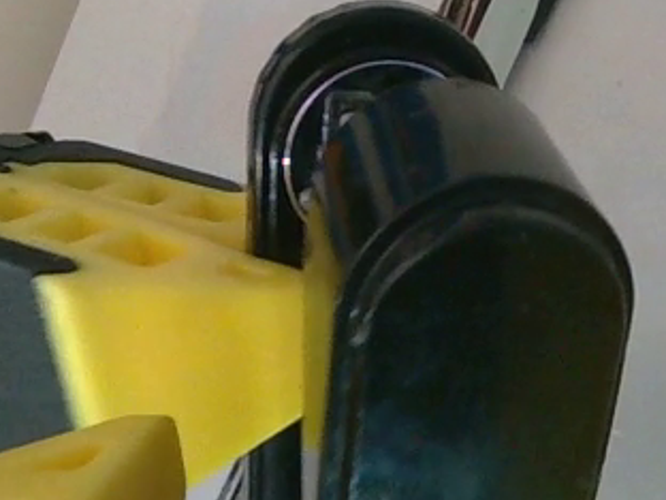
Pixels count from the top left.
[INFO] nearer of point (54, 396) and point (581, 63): point (54, 396)
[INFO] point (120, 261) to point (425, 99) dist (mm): 48
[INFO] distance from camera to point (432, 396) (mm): 83
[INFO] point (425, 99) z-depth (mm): 95
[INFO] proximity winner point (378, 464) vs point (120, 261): point (378, 464)
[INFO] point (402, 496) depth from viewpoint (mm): 89
